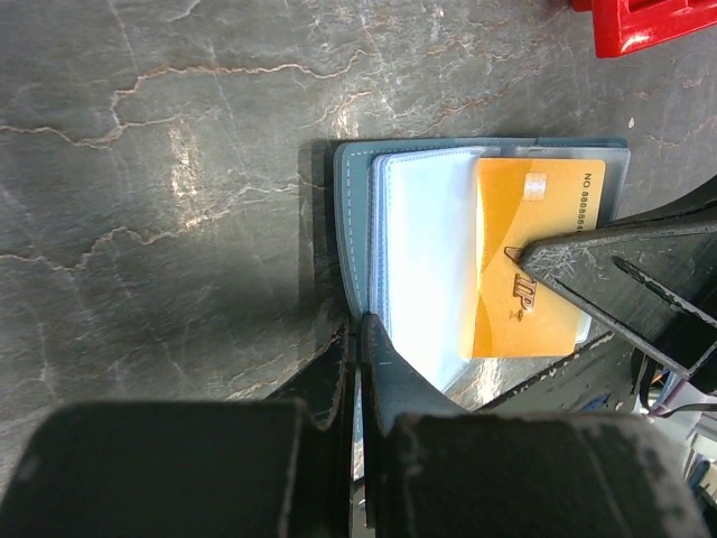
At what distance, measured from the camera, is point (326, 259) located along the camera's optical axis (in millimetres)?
144

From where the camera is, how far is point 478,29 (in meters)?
0.158

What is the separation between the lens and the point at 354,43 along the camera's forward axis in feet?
0.420

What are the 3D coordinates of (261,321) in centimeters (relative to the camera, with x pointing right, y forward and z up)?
(-3.2, 13.5, -1.6)

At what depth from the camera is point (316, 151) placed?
0.130 m

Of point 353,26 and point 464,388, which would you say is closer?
point 353,26

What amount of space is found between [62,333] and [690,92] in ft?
1.261

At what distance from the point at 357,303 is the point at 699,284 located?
0.140 meters

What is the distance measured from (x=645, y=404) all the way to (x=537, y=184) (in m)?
0.384

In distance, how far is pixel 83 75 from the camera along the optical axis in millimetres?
91

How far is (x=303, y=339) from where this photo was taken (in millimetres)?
148

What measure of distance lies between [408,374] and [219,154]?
0.239ft

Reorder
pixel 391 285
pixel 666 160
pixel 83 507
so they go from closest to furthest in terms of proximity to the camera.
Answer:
pixel 83 507
pixel 391 285
pixel 666 160

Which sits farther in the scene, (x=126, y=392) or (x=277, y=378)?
(x=277, y=378)

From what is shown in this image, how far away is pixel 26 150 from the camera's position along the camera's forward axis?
0.088m

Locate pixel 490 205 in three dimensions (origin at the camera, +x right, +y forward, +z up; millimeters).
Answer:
(49, 171, 25)

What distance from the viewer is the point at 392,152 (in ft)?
0.461
